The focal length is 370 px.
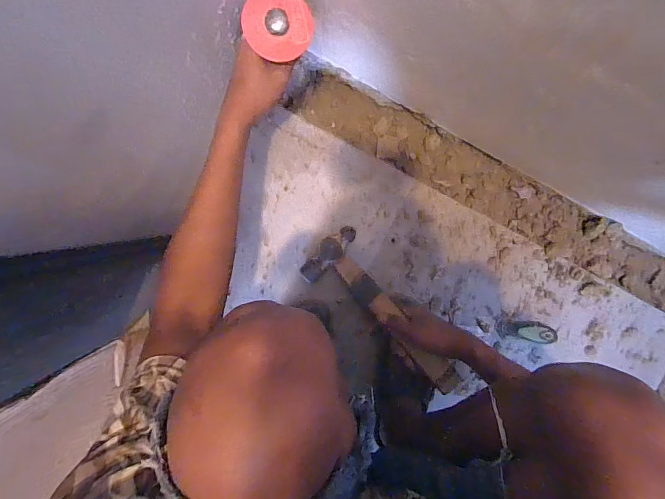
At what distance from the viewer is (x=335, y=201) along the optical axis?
644 mm

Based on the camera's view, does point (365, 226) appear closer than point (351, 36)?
No

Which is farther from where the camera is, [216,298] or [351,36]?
[351,36]

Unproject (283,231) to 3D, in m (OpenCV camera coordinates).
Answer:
(-0.082, -0.032, 0.644)

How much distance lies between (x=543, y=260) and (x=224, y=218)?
1.824 ft

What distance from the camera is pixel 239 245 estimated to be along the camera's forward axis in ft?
2.123

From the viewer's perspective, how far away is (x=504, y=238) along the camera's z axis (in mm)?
654

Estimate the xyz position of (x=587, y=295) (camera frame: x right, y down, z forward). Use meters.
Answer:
(0.472, 0.085, 0.659)

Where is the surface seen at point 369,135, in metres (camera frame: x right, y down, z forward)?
(0.069, -0.210, 0.681)

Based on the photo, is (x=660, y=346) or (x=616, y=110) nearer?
(x=616, y=110)

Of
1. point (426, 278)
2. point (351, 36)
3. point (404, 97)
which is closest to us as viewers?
point (351, 36)

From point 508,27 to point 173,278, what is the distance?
0.413 metres

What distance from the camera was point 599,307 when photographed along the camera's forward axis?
664mm

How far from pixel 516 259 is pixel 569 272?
10.5cm

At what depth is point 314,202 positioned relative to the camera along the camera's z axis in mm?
643

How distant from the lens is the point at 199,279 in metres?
0.435

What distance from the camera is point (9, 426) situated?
12.28 inches

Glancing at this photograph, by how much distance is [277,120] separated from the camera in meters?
0.631

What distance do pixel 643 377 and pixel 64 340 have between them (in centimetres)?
92.2

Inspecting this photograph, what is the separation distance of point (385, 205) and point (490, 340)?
307 mm

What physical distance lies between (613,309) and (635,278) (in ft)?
0.391

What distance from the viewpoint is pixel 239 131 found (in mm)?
449

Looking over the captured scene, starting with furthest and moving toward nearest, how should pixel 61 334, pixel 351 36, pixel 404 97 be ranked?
pixel 404 97, pixel 351 36, pixel 61 334
